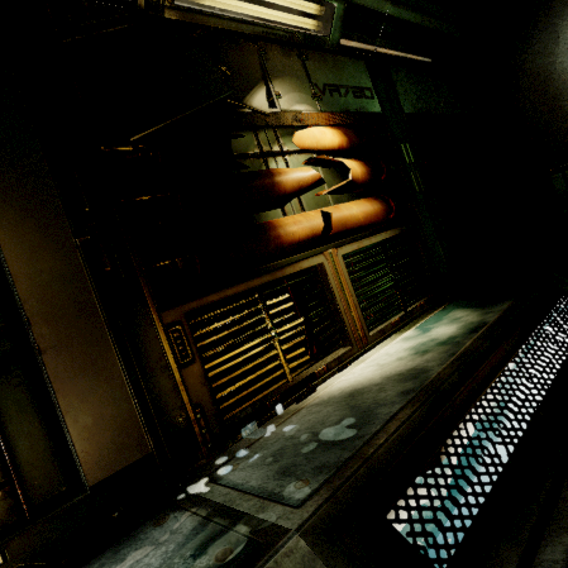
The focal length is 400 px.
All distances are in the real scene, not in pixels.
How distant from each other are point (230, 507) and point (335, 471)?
0.46 meters

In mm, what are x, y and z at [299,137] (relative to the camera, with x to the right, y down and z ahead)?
(113, -1177, 3273)

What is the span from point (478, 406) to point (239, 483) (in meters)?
1.28

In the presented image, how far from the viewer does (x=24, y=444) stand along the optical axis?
1.63 m

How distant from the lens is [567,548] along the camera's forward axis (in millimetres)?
1528

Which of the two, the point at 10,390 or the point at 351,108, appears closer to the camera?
the point at 10,390

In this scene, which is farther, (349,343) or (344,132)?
(344,132)

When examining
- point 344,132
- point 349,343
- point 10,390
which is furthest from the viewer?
point 344,132

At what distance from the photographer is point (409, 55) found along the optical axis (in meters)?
4.91

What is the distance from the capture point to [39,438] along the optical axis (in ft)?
5.46

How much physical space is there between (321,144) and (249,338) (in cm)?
181

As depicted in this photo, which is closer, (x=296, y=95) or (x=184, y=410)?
(x=184, y=410)

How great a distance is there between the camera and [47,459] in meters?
1.67

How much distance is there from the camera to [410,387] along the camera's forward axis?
2292mm

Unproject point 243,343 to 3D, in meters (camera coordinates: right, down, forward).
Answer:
(-0.28, 0.40, 2.69)

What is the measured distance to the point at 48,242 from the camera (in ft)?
5.90

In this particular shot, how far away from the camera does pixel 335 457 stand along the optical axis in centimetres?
180

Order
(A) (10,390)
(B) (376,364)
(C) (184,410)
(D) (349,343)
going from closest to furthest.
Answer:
1. (A) (10,390)
2. (C) (184,410)
3. (B) (376,364)
4. (D) (349,343)

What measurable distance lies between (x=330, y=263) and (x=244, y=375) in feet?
3.75

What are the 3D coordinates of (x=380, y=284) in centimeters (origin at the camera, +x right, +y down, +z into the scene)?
(84, 0, 364)

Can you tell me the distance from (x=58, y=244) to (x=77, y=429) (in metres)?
0.84

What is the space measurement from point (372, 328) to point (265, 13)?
8.63 ft

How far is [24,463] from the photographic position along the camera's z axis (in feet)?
5.30
